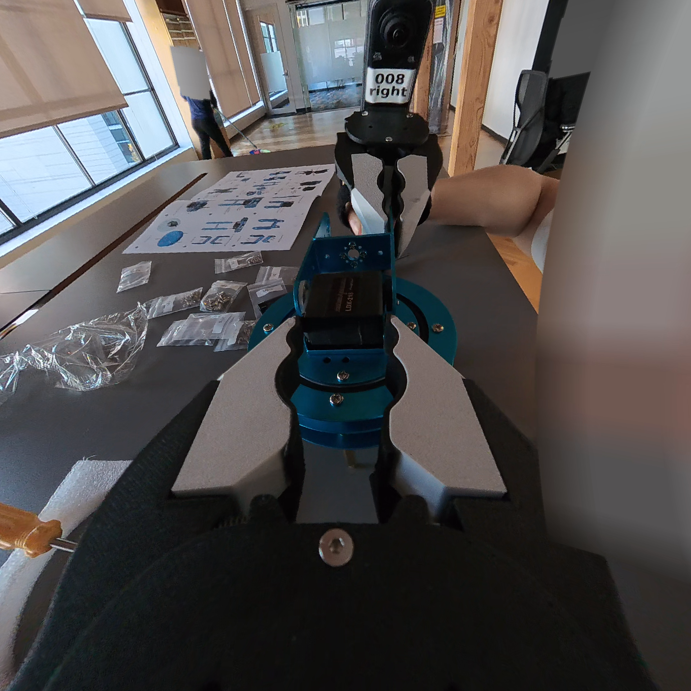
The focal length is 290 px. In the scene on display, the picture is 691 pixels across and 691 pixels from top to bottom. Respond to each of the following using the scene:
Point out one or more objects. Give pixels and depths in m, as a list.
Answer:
- black servo block (344, 306): 0.143 m

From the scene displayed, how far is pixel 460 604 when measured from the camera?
0.044 m

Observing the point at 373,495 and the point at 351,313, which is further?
the point at 373,495

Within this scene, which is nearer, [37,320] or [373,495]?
[373,495]

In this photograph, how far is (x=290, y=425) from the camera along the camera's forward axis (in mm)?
78

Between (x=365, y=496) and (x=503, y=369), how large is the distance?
0.477 feet

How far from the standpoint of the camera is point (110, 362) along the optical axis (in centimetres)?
28.3

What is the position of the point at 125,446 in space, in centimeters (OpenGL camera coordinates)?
(-16.5, -7.6, -21.8)

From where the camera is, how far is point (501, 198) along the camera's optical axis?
14.25 inches

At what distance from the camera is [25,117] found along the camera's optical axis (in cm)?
292.8

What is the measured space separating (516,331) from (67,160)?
5.286 m

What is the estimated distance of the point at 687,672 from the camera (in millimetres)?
117

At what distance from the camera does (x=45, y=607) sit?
15.3 cm

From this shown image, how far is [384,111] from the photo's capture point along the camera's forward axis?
262mm

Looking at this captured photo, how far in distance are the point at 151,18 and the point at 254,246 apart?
673.6 centimetres

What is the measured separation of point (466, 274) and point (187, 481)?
0.331 meters

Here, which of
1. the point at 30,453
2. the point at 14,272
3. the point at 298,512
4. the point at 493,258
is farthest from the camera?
the point at 14,272

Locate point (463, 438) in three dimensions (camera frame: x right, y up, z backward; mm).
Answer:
(30, -24, -74)
